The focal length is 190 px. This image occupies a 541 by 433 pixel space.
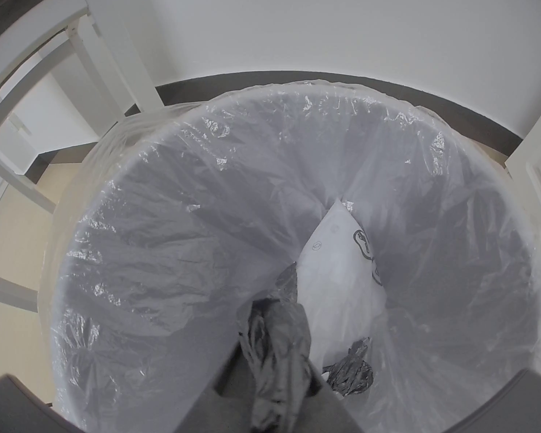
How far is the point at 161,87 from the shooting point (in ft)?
1.75

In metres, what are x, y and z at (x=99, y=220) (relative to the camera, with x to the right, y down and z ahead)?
(-0.087, 0.001, 0.075)

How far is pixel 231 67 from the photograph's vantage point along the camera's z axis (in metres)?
0.47

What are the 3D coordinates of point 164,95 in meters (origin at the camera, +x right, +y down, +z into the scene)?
(-0.380, -0.446, 0.559)

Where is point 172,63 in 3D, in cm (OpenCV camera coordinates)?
(-30.3, -49.2, 45.8)

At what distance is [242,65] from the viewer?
17.90 inches

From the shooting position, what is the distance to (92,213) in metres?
0.07

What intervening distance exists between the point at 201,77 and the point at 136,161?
598mm

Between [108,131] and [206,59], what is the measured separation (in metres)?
0.36

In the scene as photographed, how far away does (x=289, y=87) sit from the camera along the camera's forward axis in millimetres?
100

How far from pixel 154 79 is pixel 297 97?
719mm

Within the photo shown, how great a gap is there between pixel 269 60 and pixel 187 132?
0.51 m

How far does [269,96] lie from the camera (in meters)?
0.10

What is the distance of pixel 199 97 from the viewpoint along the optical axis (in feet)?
1.83

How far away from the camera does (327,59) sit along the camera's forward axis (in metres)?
0.40

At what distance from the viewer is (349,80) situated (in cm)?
42.4
